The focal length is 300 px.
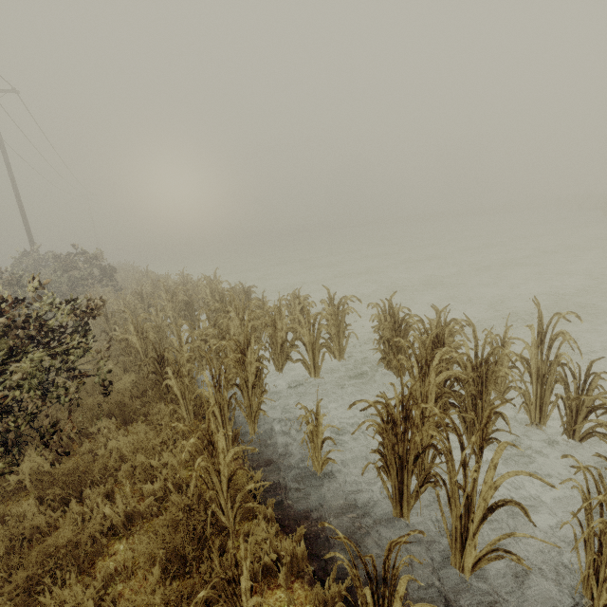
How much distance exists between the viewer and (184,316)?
1090 centimetres

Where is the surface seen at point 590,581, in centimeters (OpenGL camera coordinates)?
(234, -227, -248)

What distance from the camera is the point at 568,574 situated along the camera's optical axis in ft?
9.17

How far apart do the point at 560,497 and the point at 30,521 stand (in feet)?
19.8

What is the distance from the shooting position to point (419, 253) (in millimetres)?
23109

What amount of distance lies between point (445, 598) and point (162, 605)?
2.38 metres

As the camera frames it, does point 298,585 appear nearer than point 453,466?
No

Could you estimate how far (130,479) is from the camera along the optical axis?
398 cm

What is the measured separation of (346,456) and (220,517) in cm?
205

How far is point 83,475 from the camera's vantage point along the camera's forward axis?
407cm

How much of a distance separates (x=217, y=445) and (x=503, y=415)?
11.4ft

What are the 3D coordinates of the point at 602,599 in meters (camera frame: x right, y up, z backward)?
(2.37, -2.35, -2.41)

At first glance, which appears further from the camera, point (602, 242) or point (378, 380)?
point (602, 242)

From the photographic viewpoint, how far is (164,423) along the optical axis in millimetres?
4941

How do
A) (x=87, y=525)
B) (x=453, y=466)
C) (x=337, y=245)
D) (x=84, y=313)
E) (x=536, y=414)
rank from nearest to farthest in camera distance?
(x=453, y=466) < (x=87, y=525) < (x=536, y=414) < (x=84, y=313) < (x=337, y=245)

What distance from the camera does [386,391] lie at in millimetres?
6098

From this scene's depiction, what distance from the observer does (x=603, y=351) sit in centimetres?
656

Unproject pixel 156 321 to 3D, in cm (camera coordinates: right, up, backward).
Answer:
(-433, -52, -898)

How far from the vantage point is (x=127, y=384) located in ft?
20.4

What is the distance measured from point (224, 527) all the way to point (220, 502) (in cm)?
31

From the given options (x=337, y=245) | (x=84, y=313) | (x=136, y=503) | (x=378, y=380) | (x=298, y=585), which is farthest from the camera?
(x=337, y=245)

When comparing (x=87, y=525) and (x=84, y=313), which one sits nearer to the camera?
(x=87, y=525)
